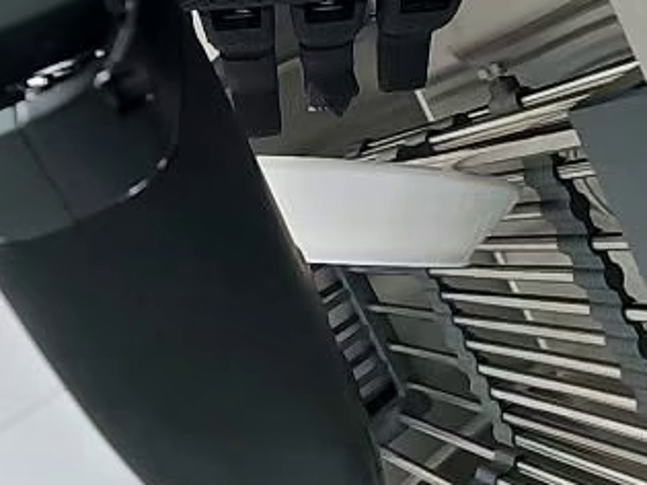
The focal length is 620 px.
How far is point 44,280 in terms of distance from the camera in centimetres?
6.4

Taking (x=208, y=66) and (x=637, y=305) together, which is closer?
(x=208, y=66)

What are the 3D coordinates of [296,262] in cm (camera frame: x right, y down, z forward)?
(-0.3, 0.2, 7.7)

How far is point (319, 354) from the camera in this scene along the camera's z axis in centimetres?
8.0

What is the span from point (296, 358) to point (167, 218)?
25 mm

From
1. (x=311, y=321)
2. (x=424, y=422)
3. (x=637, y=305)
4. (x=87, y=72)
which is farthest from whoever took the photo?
(x=424, y=422)

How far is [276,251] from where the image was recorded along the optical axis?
0.073 meters

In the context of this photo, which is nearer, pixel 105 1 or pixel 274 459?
pixel 105 1

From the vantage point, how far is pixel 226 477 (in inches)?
3.30

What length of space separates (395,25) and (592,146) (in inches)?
1.99

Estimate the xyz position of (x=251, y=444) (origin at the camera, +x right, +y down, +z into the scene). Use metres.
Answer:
(-0.009, 0.025, 0.081)

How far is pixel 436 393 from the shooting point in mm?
434

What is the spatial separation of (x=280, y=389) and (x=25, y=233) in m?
0.036

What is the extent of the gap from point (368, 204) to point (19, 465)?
43.4cm

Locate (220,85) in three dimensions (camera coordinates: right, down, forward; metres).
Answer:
(-0.012, -0.018, 0.068)

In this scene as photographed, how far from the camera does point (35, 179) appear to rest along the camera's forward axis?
5.7cm

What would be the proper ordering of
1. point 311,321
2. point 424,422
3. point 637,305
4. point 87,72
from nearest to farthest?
point 87,72
point 311,321
point 637,305
point 424,422

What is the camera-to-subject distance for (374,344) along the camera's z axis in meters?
0.449

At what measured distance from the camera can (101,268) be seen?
0.064 meters

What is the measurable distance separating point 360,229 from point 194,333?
147 mm

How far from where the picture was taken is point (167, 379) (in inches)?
2.90

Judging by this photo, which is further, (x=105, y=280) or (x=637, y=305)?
(x=637, y=305)
